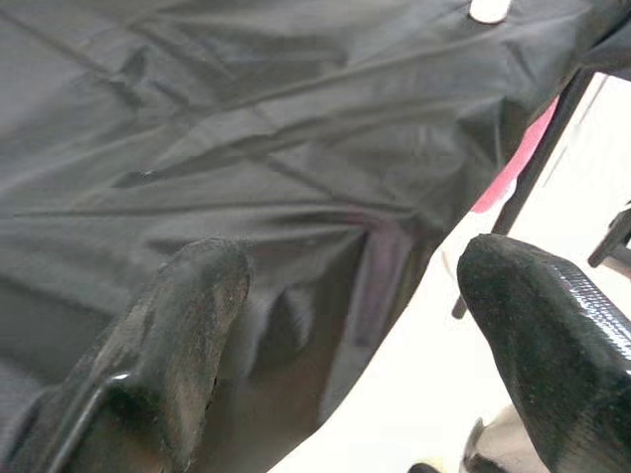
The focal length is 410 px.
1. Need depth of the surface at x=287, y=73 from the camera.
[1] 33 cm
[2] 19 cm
2
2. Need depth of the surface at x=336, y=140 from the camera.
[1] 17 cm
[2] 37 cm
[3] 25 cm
1
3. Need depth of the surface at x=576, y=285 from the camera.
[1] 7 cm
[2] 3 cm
1
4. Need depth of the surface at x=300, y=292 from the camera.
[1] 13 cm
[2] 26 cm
1
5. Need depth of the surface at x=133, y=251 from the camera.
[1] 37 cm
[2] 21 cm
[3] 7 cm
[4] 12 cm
4
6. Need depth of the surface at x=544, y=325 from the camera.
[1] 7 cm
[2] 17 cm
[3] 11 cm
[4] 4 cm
1
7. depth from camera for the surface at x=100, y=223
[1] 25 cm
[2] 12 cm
2
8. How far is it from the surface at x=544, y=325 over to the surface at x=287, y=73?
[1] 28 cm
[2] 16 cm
2
